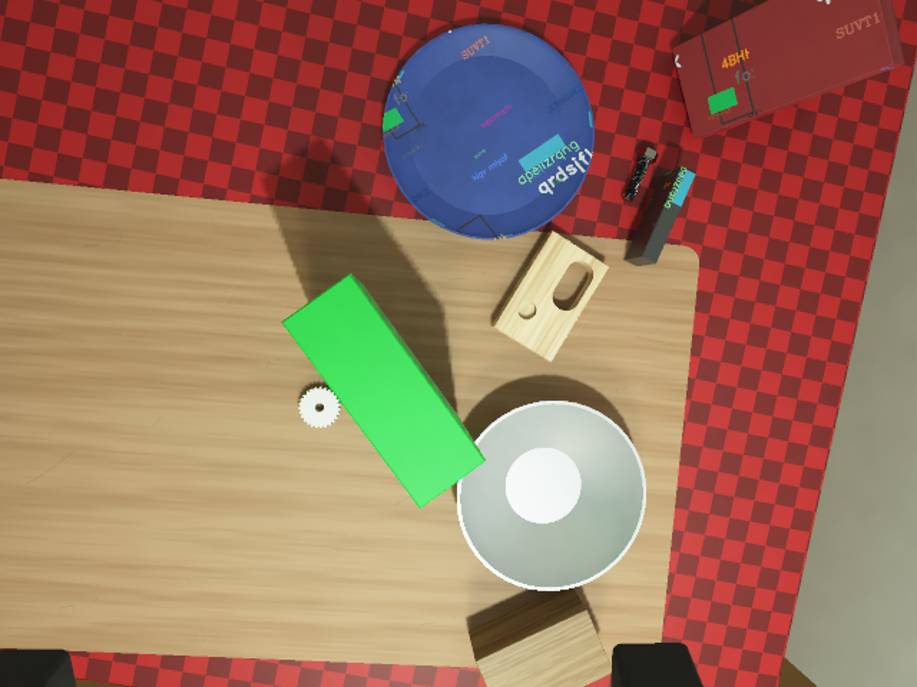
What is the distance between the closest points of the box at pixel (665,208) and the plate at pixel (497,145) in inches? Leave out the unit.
2.0
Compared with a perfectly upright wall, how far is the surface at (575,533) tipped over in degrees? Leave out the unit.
54
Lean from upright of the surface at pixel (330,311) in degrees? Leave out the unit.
90
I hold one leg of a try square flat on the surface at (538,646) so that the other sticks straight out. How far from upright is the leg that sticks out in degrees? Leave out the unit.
0
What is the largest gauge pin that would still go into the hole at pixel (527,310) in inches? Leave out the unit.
0.5
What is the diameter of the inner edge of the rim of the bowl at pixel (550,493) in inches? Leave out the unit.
4.9
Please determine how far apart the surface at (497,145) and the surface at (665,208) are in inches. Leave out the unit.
4.8
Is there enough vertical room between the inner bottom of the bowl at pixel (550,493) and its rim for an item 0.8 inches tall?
Yes
